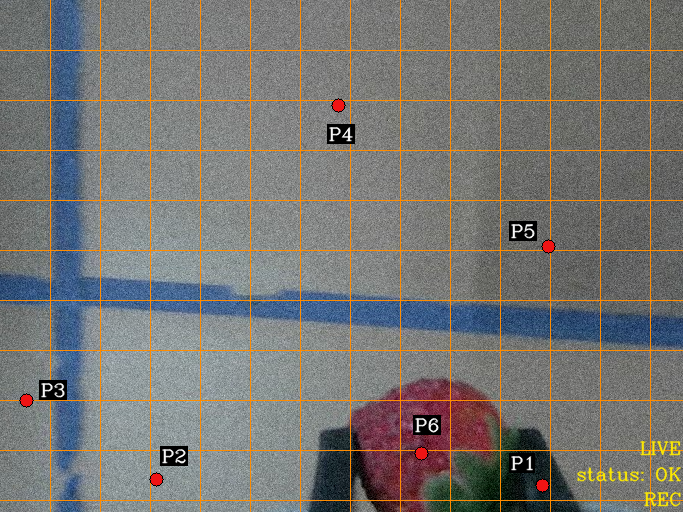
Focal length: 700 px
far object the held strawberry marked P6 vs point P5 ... point P5
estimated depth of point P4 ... 22cm
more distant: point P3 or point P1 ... point P3
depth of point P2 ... 25cm
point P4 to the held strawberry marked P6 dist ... 12cm
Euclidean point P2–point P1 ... 16cm
